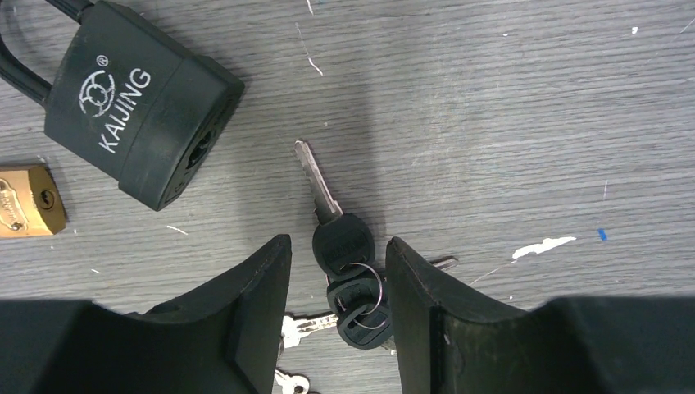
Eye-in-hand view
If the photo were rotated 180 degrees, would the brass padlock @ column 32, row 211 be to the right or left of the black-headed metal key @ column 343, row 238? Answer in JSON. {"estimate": "right"}
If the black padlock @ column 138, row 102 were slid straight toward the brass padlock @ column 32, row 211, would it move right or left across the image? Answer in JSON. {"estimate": "left"}
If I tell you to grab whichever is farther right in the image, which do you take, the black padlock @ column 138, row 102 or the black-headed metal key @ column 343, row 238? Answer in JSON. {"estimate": "the black-headed metal key"}
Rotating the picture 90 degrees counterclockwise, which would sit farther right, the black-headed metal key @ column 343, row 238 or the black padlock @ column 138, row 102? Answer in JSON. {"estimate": "the black-headed metal key"}
